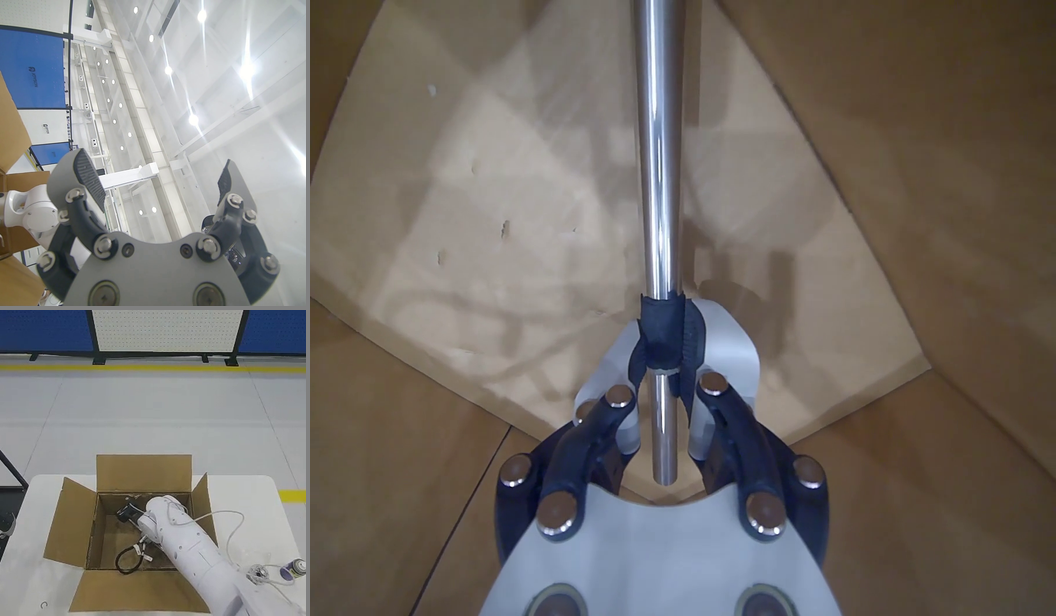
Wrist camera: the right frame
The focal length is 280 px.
**Where along the depth axis is the shiny metal rod at x=658, y=176, counting from the camera?**
91 mm

**What's the straight distance from the shiny metal rod at x=658, y=176 over to the box floor at x=484, y=232?**
80 mm

**Guess how far the spot at pixel x=703, y=154 is from the lens.**
104 mm

**Which object, the spot at pixel x=616, y=583 or the box floor at x=484, y=232, has more distance to the camera?**
the box floor at x=484, y=232

**What's the distance from my viewpoint to the spot at pixel x=672, y=176?**
92 mm

**Which is further off, the spot at pixel x=480, y=249 or the spot at pixel x=853, y=333?**
the spot at pixel x=853, y=333

